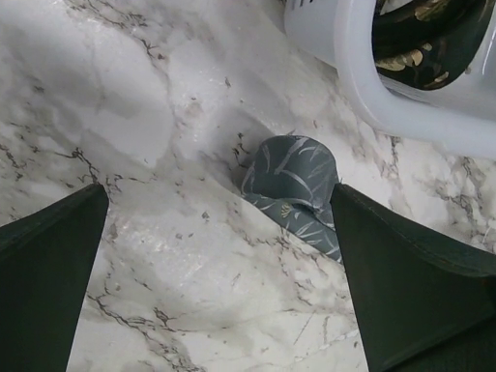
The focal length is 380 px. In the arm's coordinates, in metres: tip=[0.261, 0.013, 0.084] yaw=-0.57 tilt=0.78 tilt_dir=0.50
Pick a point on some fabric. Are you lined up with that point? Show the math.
Fabric: pixel (292, 178)
Going straight down, the gripper lands at: (167, 153)
Offset right in the image ≈ 0.049 m
Offset up in the image ≈ -0.006 m
Image right, in the arm's axes = (cos(yaw), sin(yaw)) = (cos(-0.57), sin(-0.57)) = (0.842, -0.540)
Image up, in the arm's axes = (-sin(yaw), cos(yaw)) = (0.540, 0.842)
Move = offset right * image right + offset up * image up = 0.049 * (0.842, -0.540) + (-0.006) * (0.540, 0.842) = (0.038, -0.032) m
Goal = tip + move = (0.261, 0.013) + (0.038, -0.032) = (0.299, -0.019) m
Length of the move = sqrt(0.038^2 + (-0.032)^2) = 0.050 m
Lined up (within 0.02 m)? 0.050 >= 0.02, so no
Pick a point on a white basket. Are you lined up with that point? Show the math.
White basket: pixel (324, 4)
Going straight down, the gripper lands at: (167, 153)
Offset right in the image ≈ 0.051 m
Offset up in the image ≈ 0.074 m
Image right, in the arm's axes = (cos(yaw), sin(yaw)) = (cos(-0.57), sin(-0.57)) = (0.842, -0.540)
Image up, in the arm's axes = (-sin(yaw), cos(yaw)) = (0.540, 0.842)
Move = offset right * image right + offset up * image up = 0.051 * (0.842, -0.540) + 0.074 * (0.540, 0.842) = (0.083, 0.035) m
Goal = tip + move = (0.261, 0.013) + (0.083, 0.035) = (0.344, 0.048) m
Length of the move = sqrt(0.083^2 + 0.035^2) = 0.090 m
Lined up (within 0.02 m)? 0.090 >= 0.02, so no
